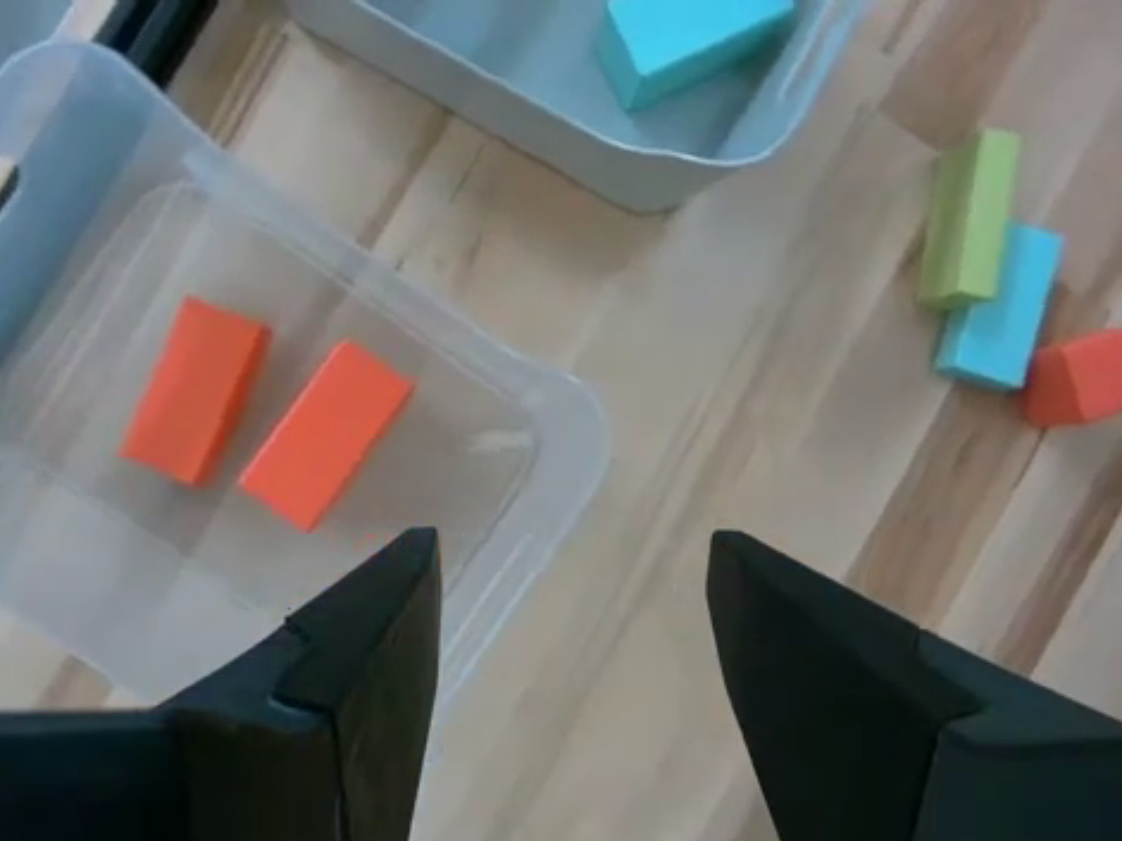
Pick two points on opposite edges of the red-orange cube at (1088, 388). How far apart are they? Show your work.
Real size ≈ 3.1 cm
Edge pixels: (1074, 336), (1097, 419)
Size in pixels = sqrt((1097 - 1074)^2 + (419 - 336)^2) = 86 px
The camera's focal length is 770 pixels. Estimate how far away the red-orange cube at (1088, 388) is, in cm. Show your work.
Distance from the camera = focal length * real size / size in pixels = 770 * 3.1 / 86 = 27.8 cm
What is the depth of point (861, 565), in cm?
30.4
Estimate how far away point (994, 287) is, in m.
0.278
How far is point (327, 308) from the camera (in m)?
0.289
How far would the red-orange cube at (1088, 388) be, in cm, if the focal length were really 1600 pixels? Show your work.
Distance from the camera = focal length * real size / size in pixels = 1600 * 3.1 / 86 = 57.7 cm
